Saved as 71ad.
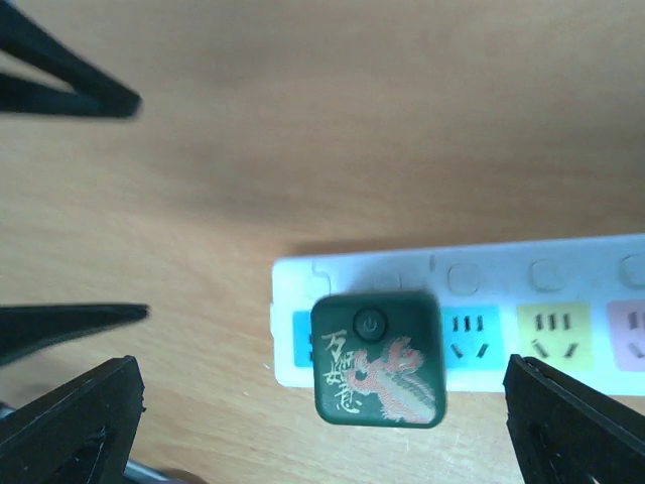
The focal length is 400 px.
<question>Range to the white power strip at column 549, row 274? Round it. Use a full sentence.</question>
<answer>The estimated depth of the white power strip at column 549, row 274 from the camera is 8 inches.</answer>
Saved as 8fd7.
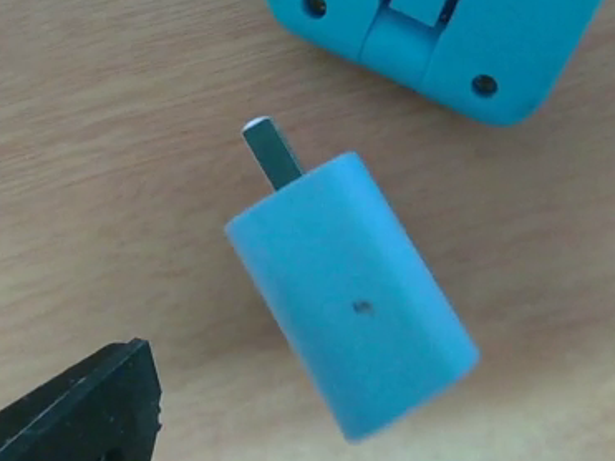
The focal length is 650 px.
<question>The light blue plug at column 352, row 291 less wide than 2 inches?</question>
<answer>yes</answer>
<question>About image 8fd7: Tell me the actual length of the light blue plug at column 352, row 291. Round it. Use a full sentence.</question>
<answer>Physically, the light blue plug at column 352, row 291 is about 2 inches in length.</answer>
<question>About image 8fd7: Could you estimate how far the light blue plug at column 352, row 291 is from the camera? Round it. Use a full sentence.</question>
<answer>From the lens, the light blue plug at column 352, row 291 is about 4 inches away.</answer>
